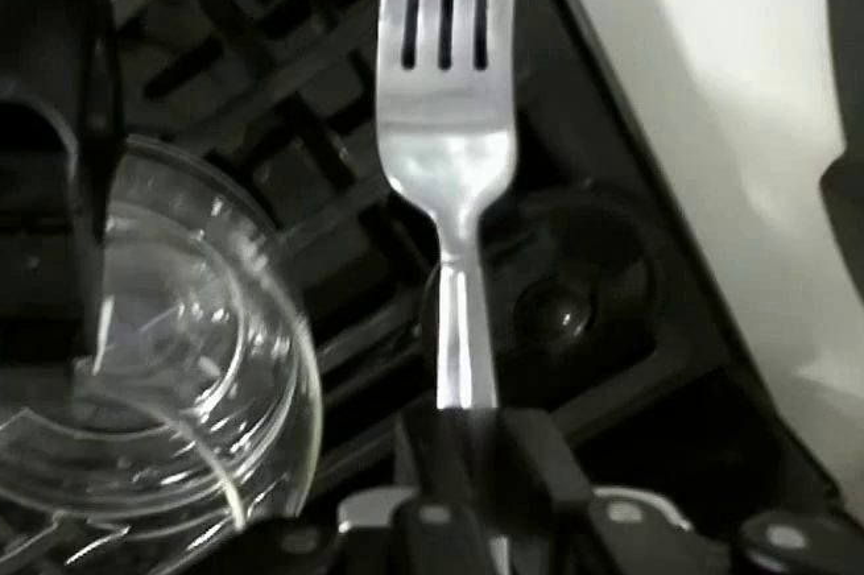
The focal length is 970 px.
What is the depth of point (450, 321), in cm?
18.1
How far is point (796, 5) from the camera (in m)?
0.38
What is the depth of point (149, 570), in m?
0.32
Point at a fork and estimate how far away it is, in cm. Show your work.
Position in the image: (447, 129)
Edges: (377, 144), (516, 145)
Span in pixels = √((516 - 377)² + (145 - 144)²) = 139 px
True span ≈ 2.6 cm
Depth = focal length · true span / span in pixels = 970 · 2.6 / 139 = 18.1 cm
